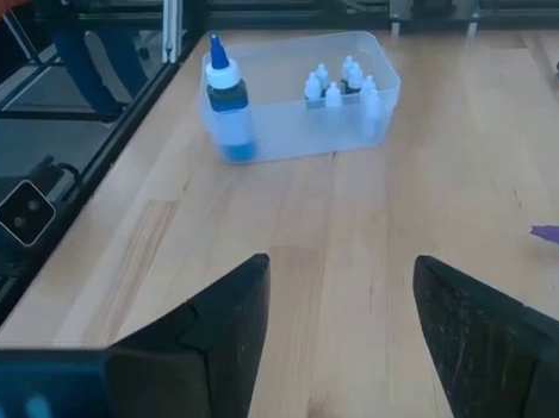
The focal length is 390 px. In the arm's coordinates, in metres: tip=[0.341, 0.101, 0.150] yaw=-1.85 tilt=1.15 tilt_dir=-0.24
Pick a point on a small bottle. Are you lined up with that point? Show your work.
Small bottle: pixel (323, 75)
Where the gripper would land if it went straight down: below the picture
Offset right in the picture ≈ -0.002 m
Offset up in the picture ≈ 0.334 m
Picture right, in the arm's axes = (cos(yaw), sin(yaw)) = (cos(-1.85), sin(-1.85)) = (-0.276, -0.961)
Picture up, in the arm's axes = (-sin(yaw), cos(yaw)) = (0.961, -0.276)
Move = offset right · picture right + offset up · picture up = -0.002 · (-0.276, -0.961) + 0.334 · (0.961, -0.276) = (0.322, -0.090) m
New position = tip + move = (0.341, 0.101) + (0.322, -0.090) = (0.663, 0.011) m
Length of the move = √(0.322² + (-0.090)²) = 0.334 m
Lined up (within 0.02 m)? 0.334 ≥ 0.02, so no
